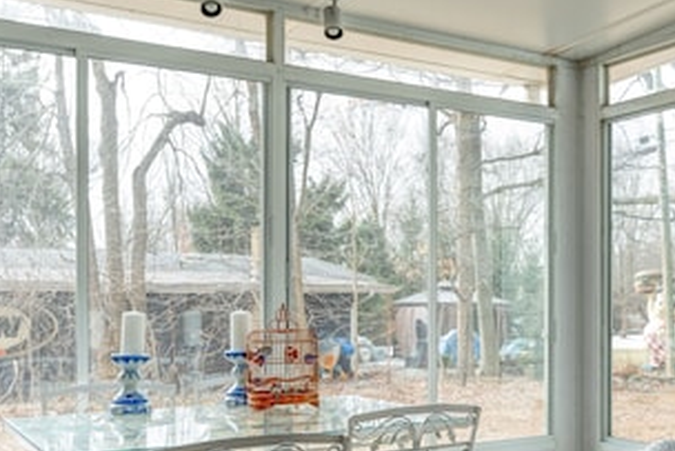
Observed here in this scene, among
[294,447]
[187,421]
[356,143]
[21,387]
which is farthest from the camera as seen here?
[356,143]

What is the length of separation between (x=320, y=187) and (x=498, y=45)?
1.35 meters

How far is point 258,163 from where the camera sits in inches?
164

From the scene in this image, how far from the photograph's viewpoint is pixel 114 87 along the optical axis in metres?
3.93

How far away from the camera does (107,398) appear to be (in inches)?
150

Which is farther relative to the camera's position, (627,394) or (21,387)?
(627,394)

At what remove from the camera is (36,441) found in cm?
264

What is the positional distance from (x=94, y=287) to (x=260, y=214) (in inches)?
31.1

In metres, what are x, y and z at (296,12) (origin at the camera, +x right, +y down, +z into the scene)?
(-0.17, -1.00, 4.29)

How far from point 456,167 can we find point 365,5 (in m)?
0.96

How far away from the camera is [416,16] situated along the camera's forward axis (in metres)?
4.40

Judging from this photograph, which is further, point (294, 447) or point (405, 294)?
point (405, 294)

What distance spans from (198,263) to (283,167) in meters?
0.60

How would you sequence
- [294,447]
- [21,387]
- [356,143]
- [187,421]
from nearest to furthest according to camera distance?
1. [294,447]
2. [187,421]
3. [21,387]
4. [356,143]

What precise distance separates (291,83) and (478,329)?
5.25 feet

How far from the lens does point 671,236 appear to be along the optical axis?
14.0ft

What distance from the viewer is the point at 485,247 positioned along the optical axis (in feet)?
15.3

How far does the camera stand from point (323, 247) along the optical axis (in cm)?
426

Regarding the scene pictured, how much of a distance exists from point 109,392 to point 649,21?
3.08 metres

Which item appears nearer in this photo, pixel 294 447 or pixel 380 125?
pixel 294 447

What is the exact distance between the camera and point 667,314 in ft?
14.0

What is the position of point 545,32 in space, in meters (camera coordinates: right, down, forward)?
(1.09, -1.01, 4.51)

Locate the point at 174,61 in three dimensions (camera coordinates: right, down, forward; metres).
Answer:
(-0.69, -0.70, 4.02)
